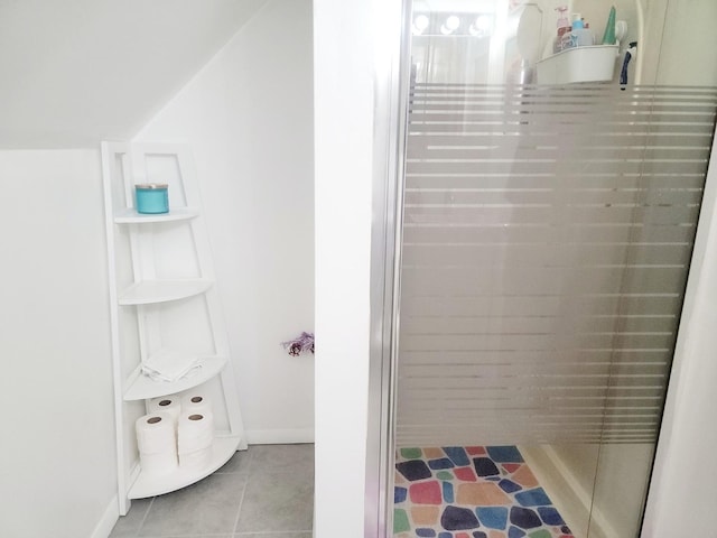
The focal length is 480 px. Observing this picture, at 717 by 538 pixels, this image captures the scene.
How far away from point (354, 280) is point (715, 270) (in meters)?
0.92

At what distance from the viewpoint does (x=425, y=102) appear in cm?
109

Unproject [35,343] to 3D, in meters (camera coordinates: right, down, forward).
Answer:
(-0.87, 0.20, 1.29)

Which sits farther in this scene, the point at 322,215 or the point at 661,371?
the point at 661,371

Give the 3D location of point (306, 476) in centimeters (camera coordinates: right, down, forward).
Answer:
(-22, 88, 202)

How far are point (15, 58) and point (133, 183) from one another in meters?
0.98

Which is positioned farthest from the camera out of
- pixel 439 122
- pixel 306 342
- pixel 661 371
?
pixel 306 342

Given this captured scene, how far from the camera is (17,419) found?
1.22 metres

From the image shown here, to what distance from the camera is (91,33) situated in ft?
3.53

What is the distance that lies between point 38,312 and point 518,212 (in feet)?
4.26

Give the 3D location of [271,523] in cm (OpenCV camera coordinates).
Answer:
(-32, 94, 176)

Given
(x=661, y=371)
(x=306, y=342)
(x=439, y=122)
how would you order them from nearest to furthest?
(x=439, y=122)
(x=661, y=371)
(x=306, y=342)

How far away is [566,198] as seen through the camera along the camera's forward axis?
1.17 meters

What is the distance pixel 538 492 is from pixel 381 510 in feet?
1.55

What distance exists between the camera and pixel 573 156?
115cm

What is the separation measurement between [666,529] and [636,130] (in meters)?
1.13

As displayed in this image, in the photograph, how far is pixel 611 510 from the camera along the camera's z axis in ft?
4.76

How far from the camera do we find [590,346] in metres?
1.28

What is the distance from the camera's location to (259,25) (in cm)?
187

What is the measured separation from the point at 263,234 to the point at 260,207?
115 mm

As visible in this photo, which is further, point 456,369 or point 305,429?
point 305,429

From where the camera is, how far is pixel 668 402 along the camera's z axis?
1.31 metres

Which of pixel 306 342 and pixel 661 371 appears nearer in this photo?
pixel 661 371
